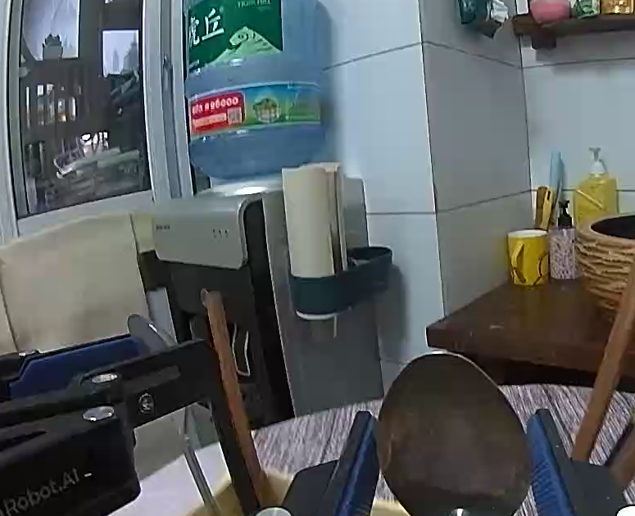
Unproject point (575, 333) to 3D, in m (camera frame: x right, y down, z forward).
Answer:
(0.384, 0.113, 0.679)

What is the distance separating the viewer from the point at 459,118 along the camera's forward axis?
0.884 m

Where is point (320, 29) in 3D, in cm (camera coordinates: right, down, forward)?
(-1.4, -43.6, 90.0)

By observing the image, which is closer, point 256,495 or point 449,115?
point 256,495

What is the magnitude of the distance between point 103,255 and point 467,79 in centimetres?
78.2

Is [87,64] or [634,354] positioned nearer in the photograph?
[634,354]

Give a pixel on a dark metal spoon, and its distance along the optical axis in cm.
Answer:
[453,436], 11.1 cm

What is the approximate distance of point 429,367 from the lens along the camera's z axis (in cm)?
11.5

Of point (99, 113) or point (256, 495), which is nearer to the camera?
point (256, 495)

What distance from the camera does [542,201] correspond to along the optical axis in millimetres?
1030

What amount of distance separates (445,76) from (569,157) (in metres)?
0.388

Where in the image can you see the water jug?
(251,73)

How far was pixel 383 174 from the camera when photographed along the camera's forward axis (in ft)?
2.979

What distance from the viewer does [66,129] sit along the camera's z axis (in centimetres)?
95.5

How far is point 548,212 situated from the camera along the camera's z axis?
101.1 centimetres

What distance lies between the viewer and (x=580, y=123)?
980mm

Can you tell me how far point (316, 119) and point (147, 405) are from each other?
2.717ft

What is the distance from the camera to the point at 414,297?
0.917 metres

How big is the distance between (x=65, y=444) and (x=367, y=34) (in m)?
0.917
